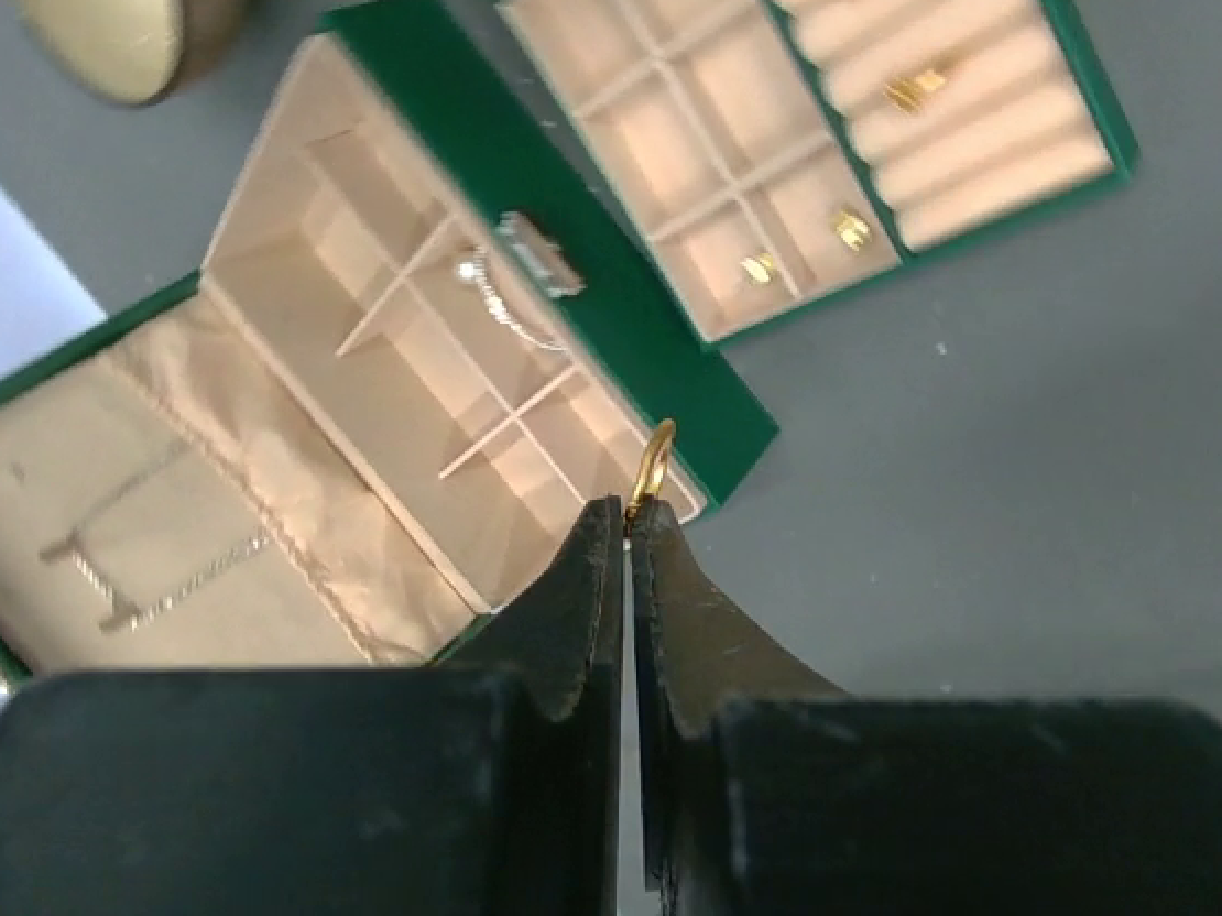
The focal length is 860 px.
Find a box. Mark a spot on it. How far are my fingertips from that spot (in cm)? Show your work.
Where the fingertips would meet: pixel (631, 524), depth ~ 14.9 cm
Box: pixel (313, 456), depth ~ 42.9 cm
Ahead = object depth - fingertip depth = 42.9 - 14.9 = 28.0 cm
Right of the fingertips ~ -15.7 cm
Down from the fingertips ~ 0.3 cm
Straight-line distance = sqrt(ahead**2 + right**2 + down**2) = sqrt(28.0**2 + (-15.7)**2 + 0.3**2) = 32.1 cm
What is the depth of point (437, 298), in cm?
38.8
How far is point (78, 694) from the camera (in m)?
0.034
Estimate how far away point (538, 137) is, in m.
0.345
